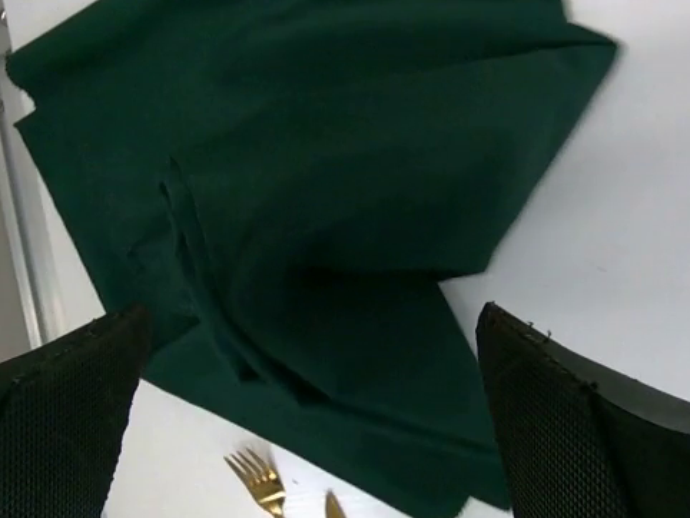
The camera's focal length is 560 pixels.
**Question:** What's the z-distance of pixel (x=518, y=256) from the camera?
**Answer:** approx. 14.1 inches

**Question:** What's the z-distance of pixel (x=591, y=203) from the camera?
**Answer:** approx. 13.8 inches

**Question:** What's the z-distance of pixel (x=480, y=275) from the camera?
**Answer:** approx. 14.3 inches

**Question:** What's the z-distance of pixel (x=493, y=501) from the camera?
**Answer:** approx. 14.6 inches

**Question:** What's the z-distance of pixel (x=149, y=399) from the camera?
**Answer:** approx. 15.9 inches

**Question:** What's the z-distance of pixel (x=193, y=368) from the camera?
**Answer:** approx. 14.8 inches

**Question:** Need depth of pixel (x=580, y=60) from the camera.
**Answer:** approx. 12.4 inches

